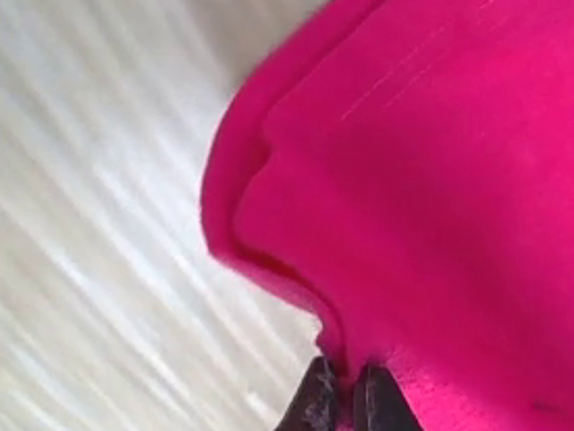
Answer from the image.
closest to lens, the spot at <410, 59> or the spot at <269, 292>	spot at <410, 59>
closest to lens, the spot at <292, 125> or the spot at <88, 327>	spot at <292, 125>
the spot at <17, 307> camera distance (inches)	9.5
camera range to the spot at <100, 423> (inches)	10.6
